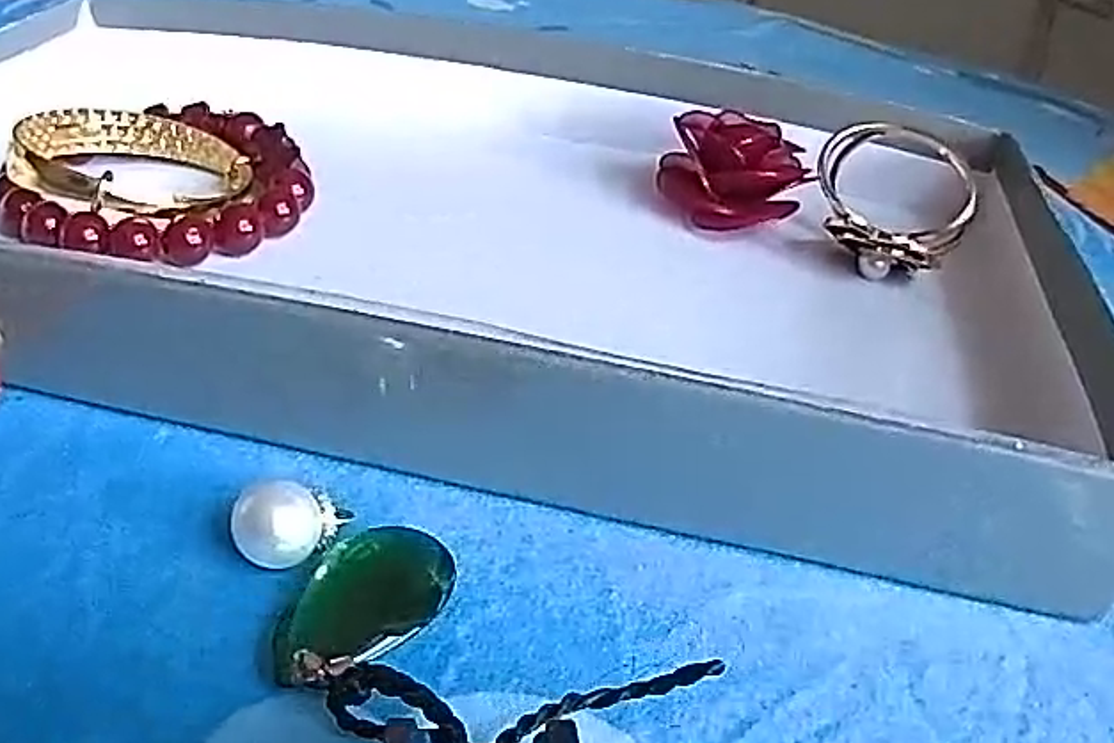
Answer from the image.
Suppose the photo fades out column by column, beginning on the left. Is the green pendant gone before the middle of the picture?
Yes.
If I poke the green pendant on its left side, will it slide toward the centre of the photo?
Yes.
